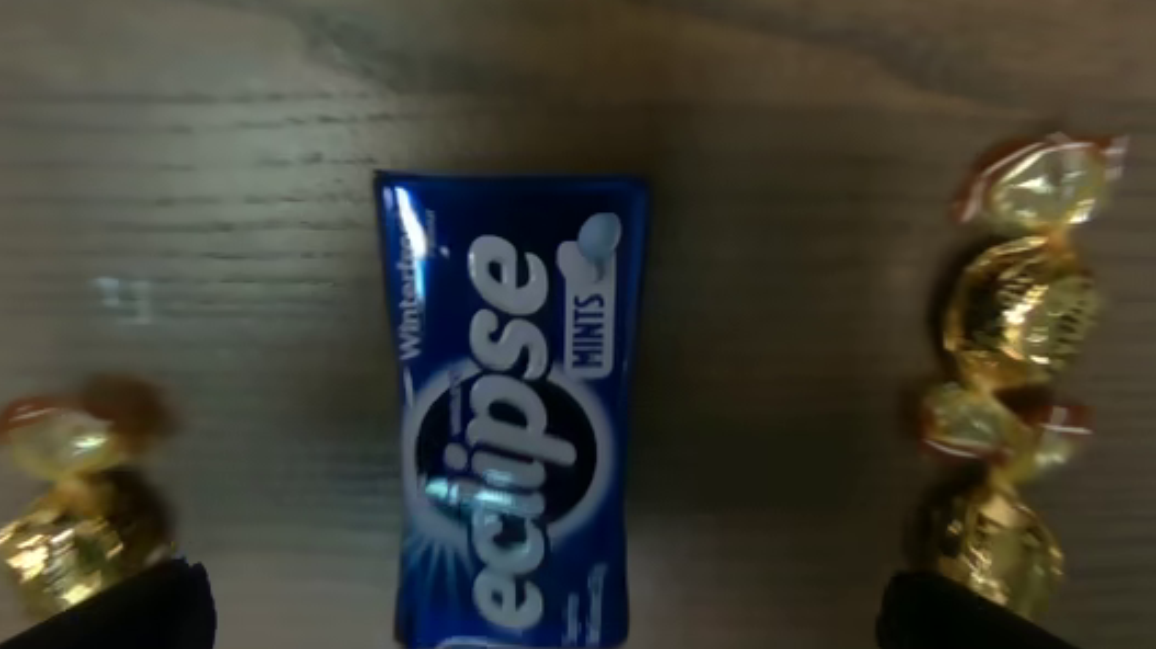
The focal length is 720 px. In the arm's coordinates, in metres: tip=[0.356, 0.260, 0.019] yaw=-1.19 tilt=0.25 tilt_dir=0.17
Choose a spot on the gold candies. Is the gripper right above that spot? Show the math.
Gold candies: at (1014, 305)
Going straight down, the gripper lands at: (553, 548)
Error right in the image ~ 0.074 m
Error up in the image ~ 0.034 m
Image right, in the arm's axes = (cos(yaw), sin(yaw)) = (cos(-1.19), sin(-1.19)) = (0.372, -0.928)
Image up, in the arm's axes = (-sin(yaw), cos(yaw)) = (0.928, 0.372)
Move = error right * image right + error up * image up = 0.074 * (0.372, -0.928) + 0.034 * (0.928, 0.372) = (0.059, -0.056) m
New position = tip + move = (0.356, 0.260) + (0.059, -0.056) = (0.415, 0.204) m
Distance to move = sqrt(0.059**2 + (-0.056)**2) = 0.081 m
Lined up (within 0.02 m)? 0.081 >= 0.02, so no
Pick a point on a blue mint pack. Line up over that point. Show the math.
Blue mint pack: at (512, 419)
Going straight down, the gripper lands at: (553, 548)
Error right in the image ~ -0.006 m
Error up in the image ~ 0.019 m
Image right, in the arm's axes = (cos(yaw), sin(yaw)) = (cos(-1.19), sin(-1.19)) = (0.372, -0.928)
Image up, in the arm's axes = (-sin(yaw), cos(yaw)) = (0.928, 0.372)
Move = error right * image right + error up * image up = -0.006 * (0.372, -0.928) + 0.019 * (0.928, 0.372) = (0.015, 0.013) m
New position = tip + move = (0.356, 0.260) + (0.015, 0.013) = (0.371, 0.273) m
Distance to move = sqrt(0.015**2 + 0.013**2) = 0.01985 m
Already lined up (within 0.02 m)? 0.01985 < 0.02, so yes
